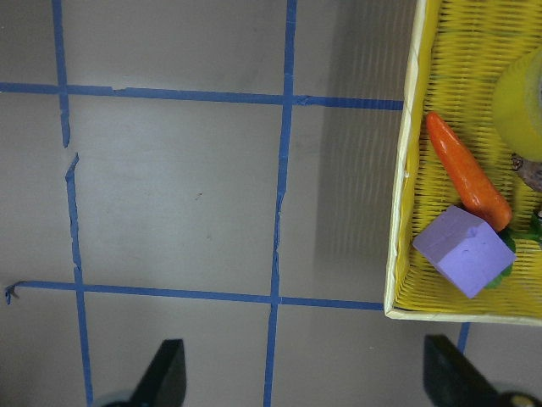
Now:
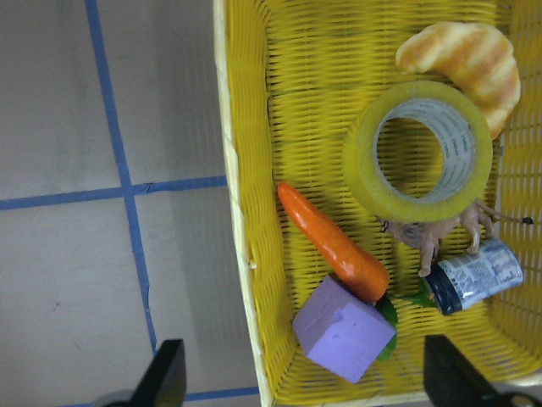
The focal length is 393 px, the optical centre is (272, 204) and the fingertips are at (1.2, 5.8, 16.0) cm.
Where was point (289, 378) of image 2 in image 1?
[405, 288]
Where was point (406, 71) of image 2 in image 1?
out of view
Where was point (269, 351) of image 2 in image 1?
[400, 257]
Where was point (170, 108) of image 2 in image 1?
[344, 29]
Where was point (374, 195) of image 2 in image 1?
[533, 125]
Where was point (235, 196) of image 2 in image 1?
[410, 106]
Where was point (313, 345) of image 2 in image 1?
[444, 256]
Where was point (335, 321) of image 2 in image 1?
[469, 237]
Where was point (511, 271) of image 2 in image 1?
out of view
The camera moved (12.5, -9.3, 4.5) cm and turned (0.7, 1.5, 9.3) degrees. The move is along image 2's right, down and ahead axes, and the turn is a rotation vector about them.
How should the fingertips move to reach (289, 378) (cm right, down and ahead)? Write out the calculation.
In image 1: (405, 288)
Lens distortion: small
Corrected for the turn = (405, 288) rotated by (-0.7, -1.5, -9.3) degrees = (406, 271)
Disparity in x = 406 - 289 = 117 px
Pixels from centre = 406 - 272 = 134 px
Depth = (focal length * move right - pixels from centre * move ahead) / disparity = (393 * 12.5 - 134 * 4.5) / 117 = (4912.5 - 603) / 117 = 4309.5 / 117 = 36.8 cm
Right of the camera = (x - centre x) * depth / focal length = (289 - 272) * 36.8 / 393 = 1.6 cm
Down from the camera = (y - centre y) * depth / focal length = (378 - 204) * 36.8 / 393 = 16.3 cm
From the fingertips = (right, down, depth) - fingertips = (1.6, 16.3, 36.8) - (1.2, 5.8, 16.0) = (0.4, 10.5, 20.8) cm
Between the fingers? no
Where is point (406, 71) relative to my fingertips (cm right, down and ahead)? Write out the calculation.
In image 1: out of view, so can't triangulate
Estimated depth ~ 32.9 cm
Right of the camera = (x - centre x) * depth / focal length = (406 - 272) * 32.9 / 393 = 11.2 cm
Down from the camera = (y - centre y) * depth / focal length = (71 - 204) * 32.9 / 393 = -11.1 cm
From the fingertips = (right, down, depth) - fingertips = (11.2, -11.1, 32.9) - (1.2, 5.8, 16.0) = (10.0, -16.9, 16.9) cm
Between the fingers? no
